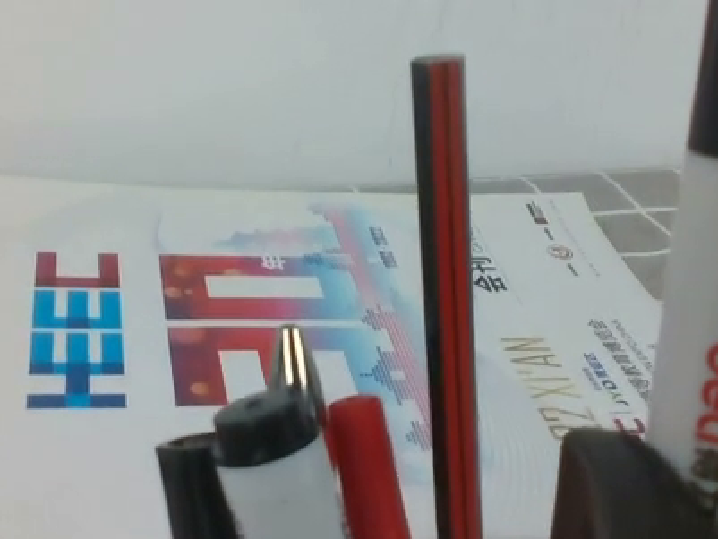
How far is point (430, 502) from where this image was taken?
0.350 meters

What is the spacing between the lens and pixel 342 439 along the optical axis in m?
0.175

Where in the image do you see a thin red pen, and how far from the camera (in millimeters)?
(444, 380), 163 millimeters

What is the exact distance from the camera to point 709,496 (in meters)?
0.104

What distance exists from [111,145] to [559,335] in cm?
21.7

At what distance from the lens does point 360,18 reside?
49.7 cm

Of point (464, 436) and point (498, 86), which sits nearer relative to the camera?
point (464, 436)

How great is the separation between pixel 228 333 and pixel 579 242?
0.197 m

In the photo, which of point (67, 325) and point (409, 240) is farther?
point (409, 240)

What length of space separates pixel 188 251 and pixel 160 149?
0.067m

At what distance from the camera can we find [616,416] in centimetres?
40.6

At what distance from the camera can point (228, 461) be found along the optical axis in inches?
5.96

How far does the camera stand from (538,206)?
554 mm

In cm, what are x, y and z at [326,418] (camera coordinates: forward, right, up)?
(17.2, -0.5, -2.4)

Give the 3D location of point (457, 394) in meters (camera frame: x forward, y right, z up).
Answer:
(0.164, 0.015, -0.019)

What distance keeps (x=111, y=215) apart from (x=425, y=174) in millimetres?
343

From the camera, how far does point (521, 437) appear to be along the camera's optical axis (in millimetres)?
386

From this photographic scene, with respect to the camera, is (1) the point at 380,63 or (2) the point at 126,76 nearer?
(2) the point at 126,76
